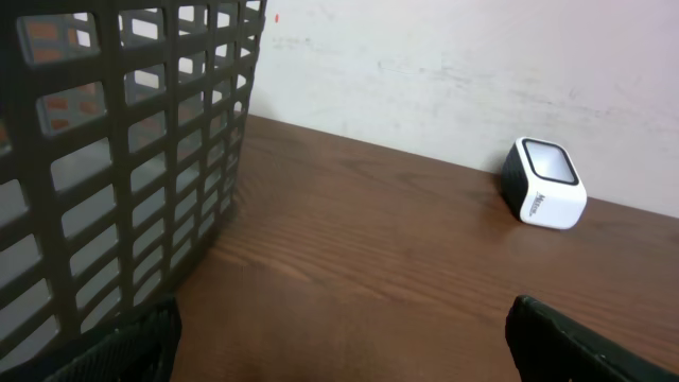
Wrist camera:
* **less depth (the spot at x=141, y=172 vs the scanner):** The spot at x=141, y=172.
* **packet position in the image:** No packet in view.
* **distant one of the spot at x=466, y=253, the spot at x=205, y=55:** The spot at x=466, y=253.
* **camera distance the spot at x=79, y=56 minus the spot at x=524, y=304:** 0.022 metres.
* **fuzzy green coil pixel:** Not in this picture.
